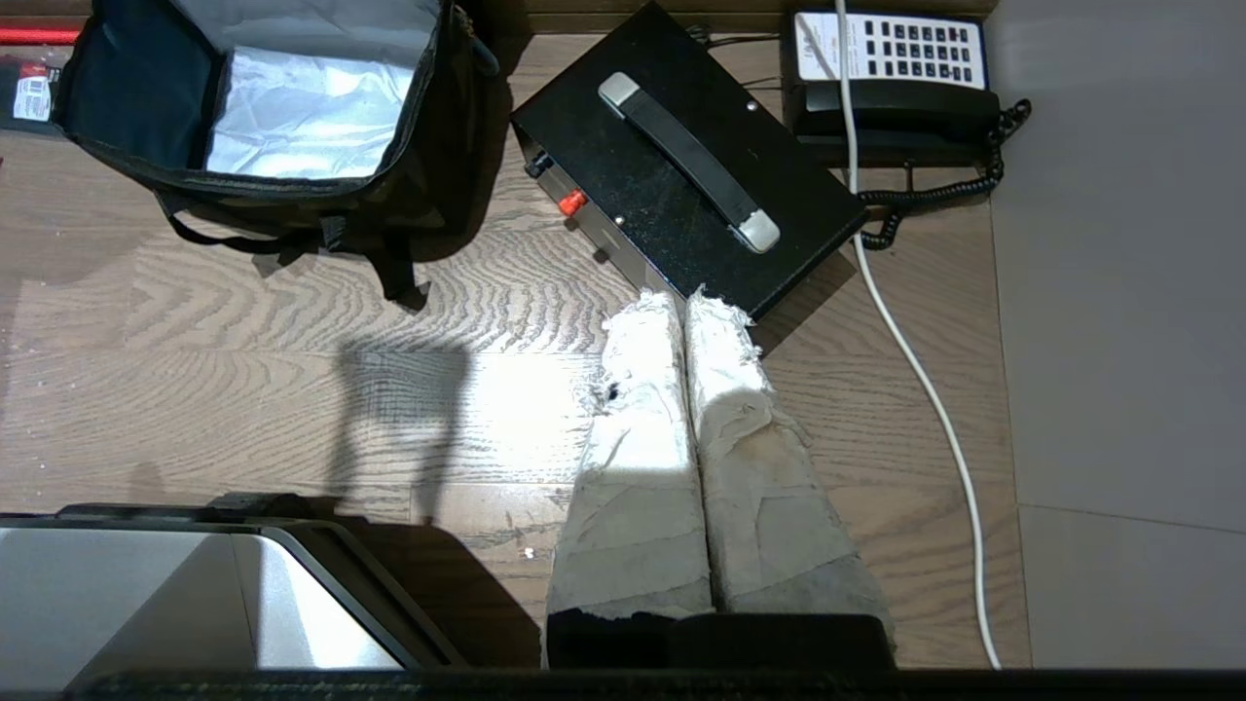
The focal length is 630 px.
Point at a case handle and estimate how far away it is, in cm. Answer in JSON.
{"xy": [629, 100], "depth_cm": 53.1}
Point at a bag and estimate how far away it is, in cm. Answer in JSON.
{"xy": [278, 110], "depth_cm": 69.6}
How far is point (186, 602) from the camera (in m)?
0.360
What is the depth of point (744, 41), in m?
0.714
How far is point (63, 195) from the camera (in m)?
0.691
